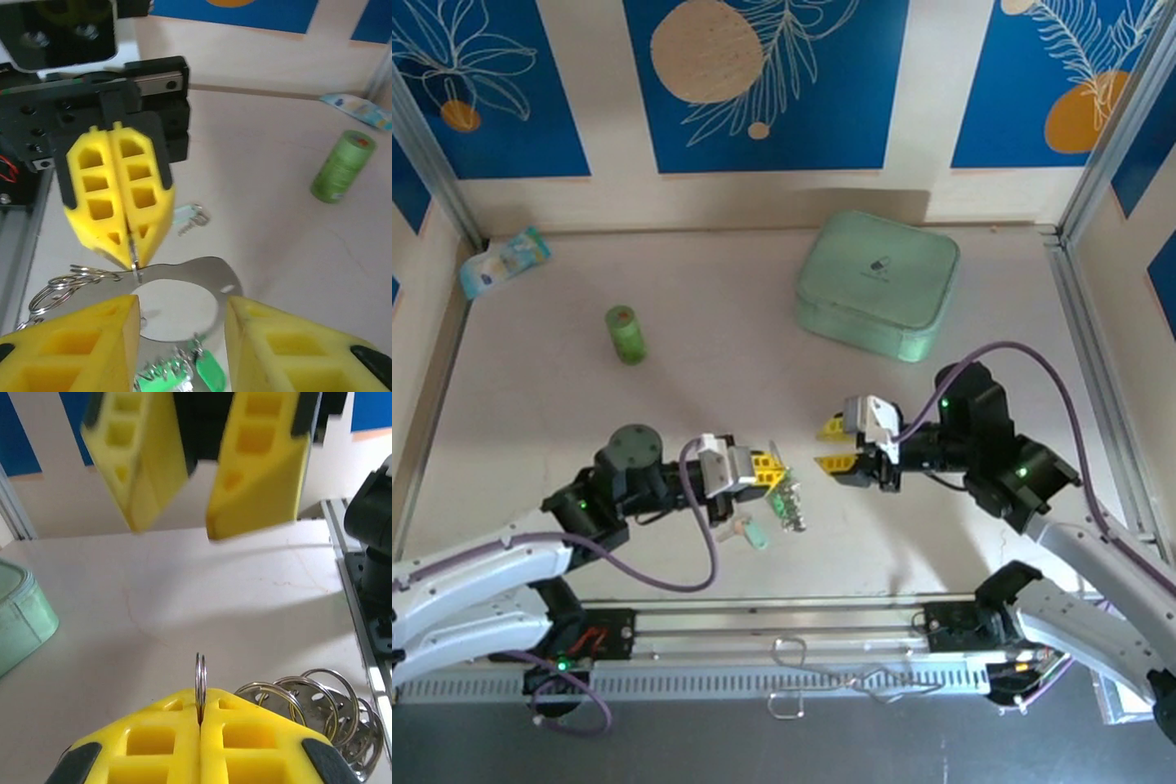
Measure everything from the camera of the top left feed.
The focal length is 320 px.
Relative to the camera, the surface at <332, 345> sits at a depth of 6.6 centimetres.
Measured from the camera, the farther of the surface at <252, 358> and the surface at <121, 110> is the surface at <121, 110>.
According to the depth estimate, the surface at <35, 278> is 34.0 centimetres from the camera.
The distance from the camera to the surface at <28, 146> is 16.4 centimetres.
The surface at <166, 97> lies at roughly 18.2 centimetres from the camera.
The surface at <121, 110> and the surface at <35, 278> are 26.9 centimetres apart.
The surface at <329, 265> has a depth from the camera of 42.8 centimetres.
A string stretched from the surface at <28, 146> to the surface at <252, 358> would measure 15.3 centimetres.
